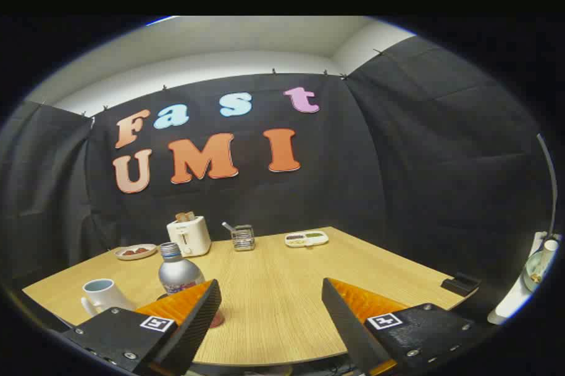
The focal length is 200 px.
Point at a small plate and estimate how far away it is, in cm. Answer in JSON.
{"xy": [136, 251], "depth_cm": 76.2}
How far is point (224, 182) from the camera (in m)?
0.984
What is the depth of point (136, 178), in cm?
96.1
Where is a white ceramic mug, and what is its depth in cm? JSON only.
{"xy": [104, 295], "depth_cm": 24.1}
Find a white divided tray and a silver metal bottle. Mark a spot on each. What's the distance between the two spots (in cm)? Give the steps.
White divided tray: at (306, 238), depth ≈ 72.8 cm
Silver metal bottle: at (179, 271), depth ≈ 23.1 cm
Difference across the image ≈ 26.1 cm
Depth difference = 72.8 − 23.1 = 49.7 cm
Distance = √(difference across the image² + depth difference²) = √(26.1² + 49.7²) = 56.1 cm
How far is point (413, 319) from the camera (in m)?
0.063
